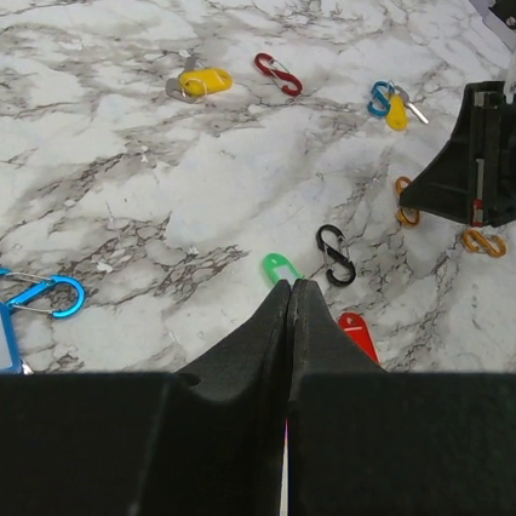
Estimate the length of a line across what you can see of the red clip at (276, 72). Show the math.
True size ≈ 5.1 cm
Edges: (257, 55), (299, 92)
Size in pixels = √((299 - 257)² + (92 - 55)²) = 56 px
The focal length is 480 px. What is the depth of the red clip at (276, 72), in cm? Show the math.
Distance from the camera = focal length · true size / size in pixels = 480 · 5.1 / 56 = 43.7 cm
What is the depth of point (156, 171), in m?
0.33
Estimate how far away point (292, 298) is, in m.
0.12
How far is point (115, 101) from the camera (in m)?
0.34
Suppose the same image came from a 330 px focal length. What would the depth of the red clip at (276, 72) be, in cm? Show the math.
Distance from the camera = focal length · true size / size in pixels = 330 · 5.1 / 56 = 30.1 cm
